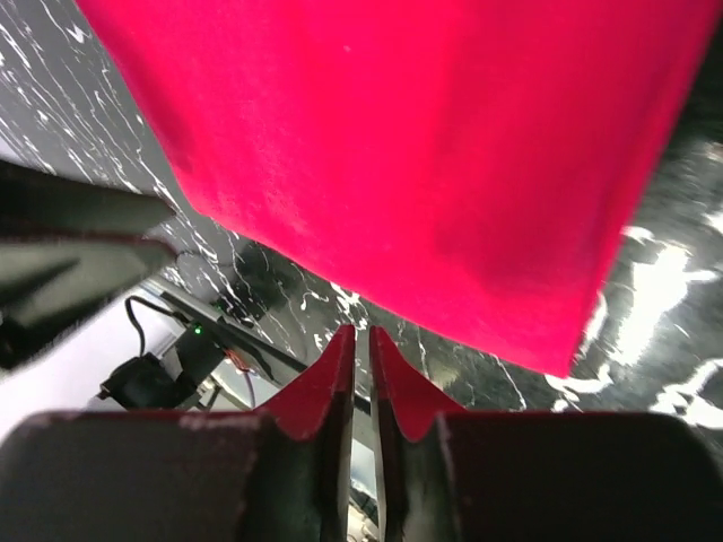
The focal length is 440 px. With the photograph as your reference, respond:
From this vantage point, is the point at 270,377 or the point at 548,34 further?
the point at 270,377

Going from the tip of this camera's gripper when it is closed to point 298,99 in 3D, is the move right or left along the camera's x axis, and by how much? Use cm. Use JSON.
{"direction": "left", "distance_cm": 2.1}

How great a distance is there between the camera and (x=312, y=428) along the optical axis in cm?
6.5

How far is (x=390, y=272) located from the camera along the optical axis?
0.610ft

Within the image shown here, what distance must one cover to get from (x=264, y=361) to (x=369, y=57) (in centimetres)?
45.6

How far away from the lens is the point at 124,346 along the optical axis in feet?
2.698

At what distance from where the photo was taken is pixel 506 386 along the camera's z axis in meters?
0.224

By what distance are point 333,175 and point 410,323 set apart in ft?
0.332

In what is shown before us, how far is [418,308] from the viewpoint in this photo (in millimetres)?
190

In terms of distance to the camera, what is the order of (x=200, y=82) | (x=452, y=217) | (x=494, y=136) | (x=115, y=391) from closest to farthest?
1. (x=494, y=136)
2. (x=452, y=217)
3. (x=200, y=82)
4. (x=115, y=391)

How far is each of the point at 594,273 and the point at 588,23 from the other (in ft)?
0.220

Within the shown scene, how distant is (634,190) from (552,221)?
0.021 meters

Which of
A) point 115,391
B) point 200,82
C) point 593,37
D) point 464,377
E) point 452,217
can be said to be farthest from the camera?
point 115,391

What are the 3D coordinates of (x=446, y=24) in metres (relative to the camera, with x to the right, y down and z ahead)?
(0.019, -0.059, 0.103)

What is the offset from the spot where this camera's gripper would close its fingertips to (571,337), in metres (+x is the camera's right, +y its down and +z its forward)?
(0.072, 0.001, 0.001)

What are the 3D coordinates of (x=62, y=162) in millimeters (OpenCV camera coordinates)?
(-302, -113, 436)

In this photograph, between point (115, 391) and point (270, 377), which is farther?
point (270, 377)

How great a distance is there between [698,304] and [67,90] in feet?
1.185

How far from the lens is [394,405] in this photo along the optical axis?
8.1 centimetres

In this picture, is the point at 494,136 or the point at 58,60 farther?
the point at 58,60

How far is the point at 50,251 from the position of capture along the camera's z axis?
169mm

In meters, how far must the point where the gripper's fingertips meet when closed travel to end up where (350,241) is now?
0.053

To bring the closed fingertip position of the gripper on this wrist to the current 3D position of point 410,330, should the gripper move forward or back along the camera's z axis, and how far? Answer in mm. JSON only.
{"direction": "forward", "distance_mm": 94}

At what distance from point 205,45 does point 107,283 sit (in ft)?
0.342

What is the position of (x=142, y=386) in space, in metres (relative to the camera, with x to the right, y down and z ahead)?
(-0.256, 0.127, 0.503)

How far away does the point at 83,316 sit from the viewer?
0.622 feet

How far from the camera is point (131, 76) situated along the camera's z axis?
206 mm
